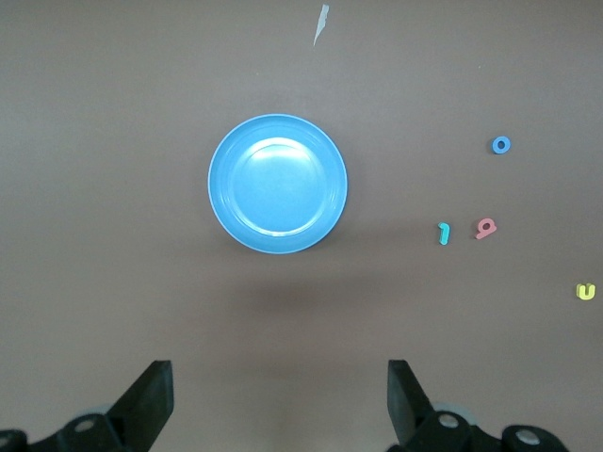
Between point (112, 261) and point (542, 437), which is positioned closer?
point (542, 437)

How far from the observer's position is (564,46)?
49.8 cm

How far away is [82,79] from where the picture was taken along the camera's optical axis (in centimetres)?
51.6

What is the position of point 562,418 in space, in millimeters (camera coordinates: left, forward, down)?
(-430, 606, 315)

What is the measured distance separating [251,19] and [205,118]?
14.8 centimetres

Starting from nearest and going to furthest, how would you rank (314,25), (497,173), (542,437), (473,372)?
1. (542,437)
2. (314,25)
3. (497,173)
4. (473,372)

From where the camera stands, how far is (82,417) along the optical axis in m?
0.106

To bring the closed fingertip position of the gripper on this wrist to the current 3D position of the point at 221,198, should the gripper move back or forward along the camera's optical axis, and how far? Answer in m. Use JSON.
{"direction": "forward", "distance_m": 0.366}

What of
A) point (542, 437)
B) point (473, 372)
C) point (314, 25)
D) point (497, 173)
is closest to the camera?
point (542, 437)

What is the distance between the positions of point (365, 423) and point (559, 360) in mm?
332

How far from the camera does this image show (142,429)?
12.3 centimetres

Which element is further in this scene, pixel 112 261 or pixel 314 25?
pixel 112 261

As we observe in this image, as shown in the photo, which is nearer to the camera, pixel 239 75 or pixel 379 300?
pixel 239 75

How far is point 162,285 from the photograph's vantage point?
0.572 meters

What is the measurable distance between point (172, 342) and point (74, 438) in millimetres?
529

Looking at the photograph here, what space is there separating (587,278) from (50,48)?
863mm

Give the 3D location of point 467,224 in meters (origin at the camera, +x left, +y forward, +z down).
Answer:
(-0.246, 0.547, -0.008)

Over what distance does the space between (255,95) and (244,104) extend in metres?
0.021

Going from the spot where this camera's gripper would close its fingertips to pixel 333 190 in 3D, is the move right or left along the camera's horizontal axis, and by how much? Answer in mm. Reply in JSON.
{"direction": "right", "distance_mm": 52}

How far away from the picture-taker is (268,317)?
1.900 ft

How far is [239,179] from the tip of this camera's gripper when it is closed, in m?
0.402

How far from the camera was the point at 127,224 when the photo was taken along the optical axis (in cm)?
55.5

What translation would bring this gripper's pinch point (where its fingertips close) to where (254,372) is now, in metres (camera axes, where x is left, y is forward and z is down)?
(0.071, 0.433, 0.171)

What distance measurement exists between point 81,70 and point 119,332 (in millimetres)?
402

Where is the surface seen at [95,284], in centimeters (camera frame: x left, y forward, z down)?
(33.0, 57.4, 8.7)

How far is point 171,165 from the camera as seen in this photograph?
1.763 ft

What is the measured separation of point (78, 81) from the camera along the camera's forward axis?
0.517 metres
